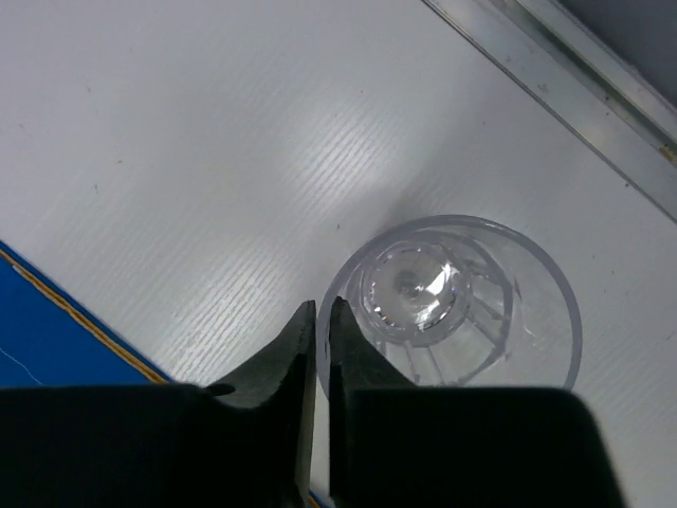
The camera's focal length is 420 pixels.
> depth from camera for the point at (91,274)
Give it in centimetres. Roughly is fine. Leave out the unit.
22
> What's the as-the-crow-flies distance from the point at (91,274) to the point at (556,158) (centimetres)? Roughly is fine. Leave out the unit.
25
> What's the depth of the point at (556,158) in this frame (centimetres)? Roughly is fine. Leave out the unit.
21
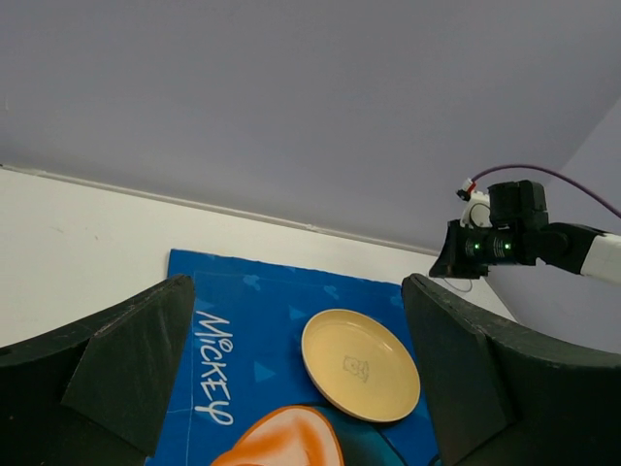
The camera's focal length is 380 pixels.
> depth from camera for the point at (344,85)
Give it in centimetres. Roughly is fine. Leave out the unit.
70
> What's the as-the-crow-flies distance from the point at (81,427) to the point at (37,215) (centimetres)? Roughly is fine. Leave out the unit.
64
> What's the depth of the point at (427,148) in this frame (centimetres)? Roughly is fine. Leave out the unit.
82
